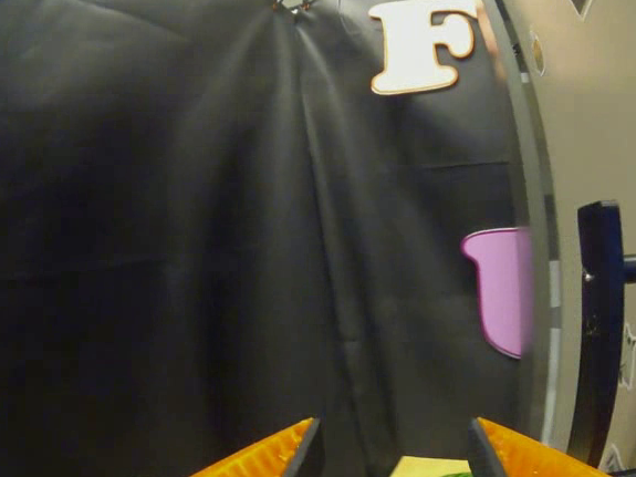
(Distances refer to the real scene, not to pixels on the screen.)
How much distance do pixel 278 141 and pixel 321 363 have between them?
0.467 metres

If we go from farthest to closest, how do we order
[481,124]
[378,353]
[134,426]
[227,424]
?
[378,353] > [481,124] > [227,424] > [134,426]

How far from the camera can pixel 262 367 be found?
52.9 cm

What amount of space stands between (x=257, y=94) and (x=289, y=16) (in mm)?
332

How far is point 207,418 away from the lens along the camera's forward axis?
41.8cm

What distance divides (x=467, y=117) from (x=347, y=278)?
1.362 feet

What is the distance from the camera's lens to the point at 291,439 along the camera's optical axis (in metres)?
0.112

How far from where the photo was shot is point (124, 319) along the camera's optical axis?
36.1 centimetres

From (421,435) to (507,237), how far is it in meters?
0.535

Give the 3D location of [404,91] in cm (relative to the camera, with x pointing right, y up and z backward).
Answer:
(15.5, 33.7, -63.6)

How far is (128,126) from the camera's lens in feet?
1.278

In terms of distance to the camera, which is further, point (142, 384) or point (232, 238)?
point (232, 238)

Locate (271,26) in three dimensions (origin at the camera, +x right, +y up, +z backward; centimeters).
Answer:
(-13.5, 53.9, -65.9)

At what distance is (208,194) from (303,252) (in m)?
0.215

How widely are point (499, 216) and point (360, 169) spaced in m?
0.284

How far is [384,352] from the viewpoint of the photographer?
67.6cm

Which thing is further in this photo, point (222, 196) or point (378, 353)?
point (378, 353)

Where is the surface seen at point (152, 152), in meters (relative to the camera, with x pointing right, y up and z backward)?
(-0.224, 0.131, -0.422)

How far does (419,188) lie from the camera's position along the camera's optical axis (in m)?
0.632

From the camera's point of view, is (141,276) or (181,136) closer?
(141,276)

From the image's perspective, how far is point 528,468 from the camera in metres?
0.072

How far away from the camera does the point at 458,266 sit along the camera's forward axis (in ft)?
1.998

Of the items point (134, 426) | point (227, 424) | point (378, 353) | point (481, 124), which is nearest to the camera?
point (134, 426)
